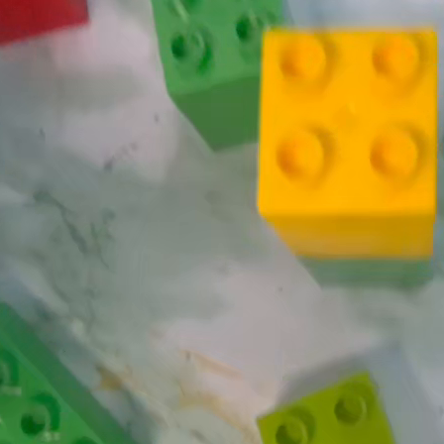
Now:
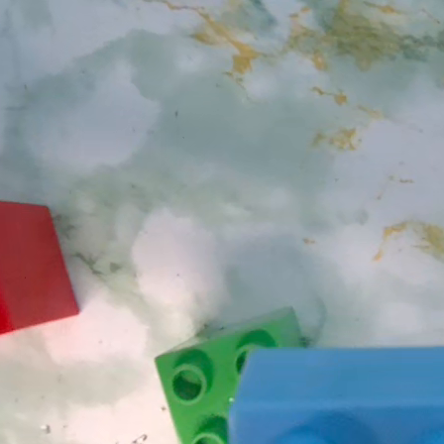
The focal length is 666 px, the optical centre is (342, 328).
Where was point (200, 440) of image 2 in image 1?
[179, 41]
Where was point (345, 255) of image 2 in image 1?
out of view
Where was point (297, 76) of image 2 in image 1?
out of view
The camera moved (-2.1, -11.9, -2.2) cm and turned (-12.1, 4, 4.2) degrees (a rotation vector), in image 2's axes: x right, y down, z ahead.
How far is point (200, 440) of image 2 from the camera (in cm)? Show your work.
In image 1: (179, 41)
Lens distortion: small, but non-square pixels can throw off triangulation
Estimated depth ≈ 16.2 cm
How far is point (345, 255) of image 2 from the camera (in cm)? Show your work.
In image 1: out of view, so can't triangulate
Estimated depth ≈ 19.8 cm
